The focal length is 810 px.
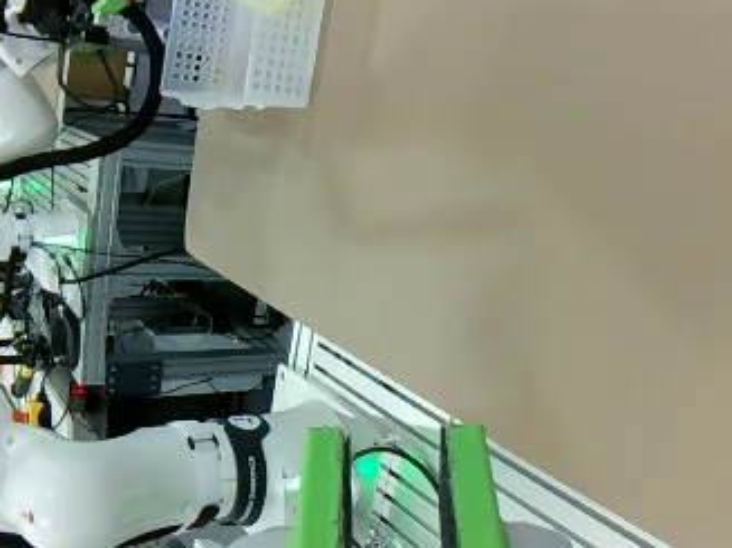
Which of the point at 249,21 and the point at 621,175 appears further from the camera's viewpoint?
the point at 249,21

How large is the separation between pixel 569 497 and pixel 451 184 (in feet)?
0.91

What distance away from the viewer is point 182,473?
78.1 centimetres

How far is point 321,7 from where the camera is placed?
2.411ft

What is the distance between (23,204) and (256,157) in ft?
5.57

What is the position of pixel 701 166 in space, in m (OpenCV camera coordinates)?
(0.190, -0.061, 0.431)

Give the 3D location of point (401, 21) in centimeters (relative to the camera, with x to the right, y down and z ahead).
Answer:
(3.0, -20.8, 64.7)

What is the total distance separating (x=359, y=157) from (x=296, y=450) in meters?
0.35

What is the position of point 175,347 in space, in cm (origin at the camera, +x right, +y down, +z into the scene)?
(-49.3, 19.1, 206.3)

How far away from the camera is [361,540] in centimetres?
88.7

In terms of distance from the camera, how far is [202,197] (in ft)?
3.10

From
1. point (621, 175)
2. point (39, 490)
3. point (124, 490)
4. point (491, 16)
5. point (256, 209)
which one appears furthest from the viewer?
point (256, 209)

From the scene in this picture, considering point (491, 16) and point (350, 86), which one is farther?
point (350, 86)

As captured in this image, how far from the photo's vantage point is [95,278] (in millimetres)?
1706

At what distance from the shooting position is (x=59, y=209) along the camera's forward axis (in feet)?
6.24

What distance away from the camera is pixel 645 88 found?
46.0 cm

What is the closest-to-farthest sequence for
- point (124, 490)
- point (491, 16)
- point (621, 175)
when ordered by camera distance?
point (621, 175) < point (491, 16) < point (124, 490)

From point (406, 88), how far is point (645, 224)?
10.04 inches

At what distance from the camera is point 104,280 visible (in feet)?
5.83

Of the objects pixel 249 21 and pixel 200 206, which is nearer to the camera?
pixel 249 21

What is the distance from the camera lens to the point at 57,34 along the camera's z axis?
0.79m

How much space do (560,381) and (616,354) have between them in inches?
1.94

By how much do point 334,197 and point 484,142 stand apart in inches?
7.45
